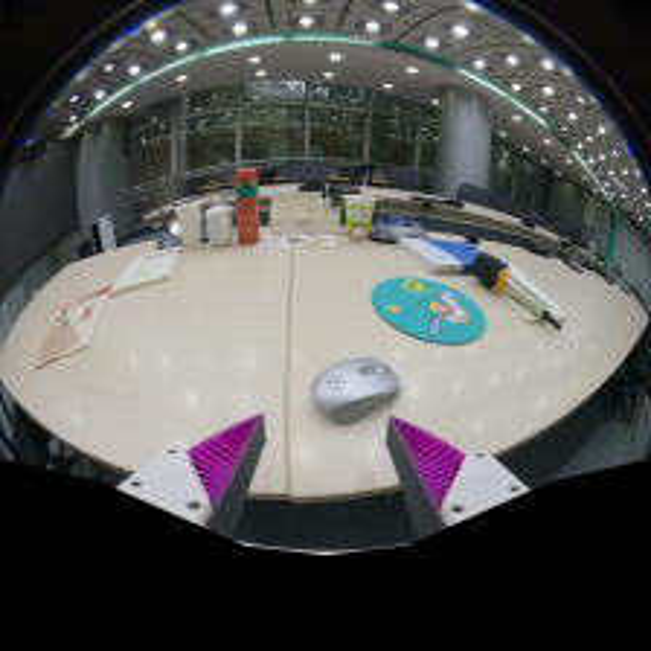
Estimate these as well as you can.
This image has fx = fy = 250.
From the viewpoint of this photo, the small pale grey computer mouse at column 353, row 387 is 9.6 inches away.
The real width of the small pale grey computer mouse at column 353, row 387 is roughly 2.4 inches.
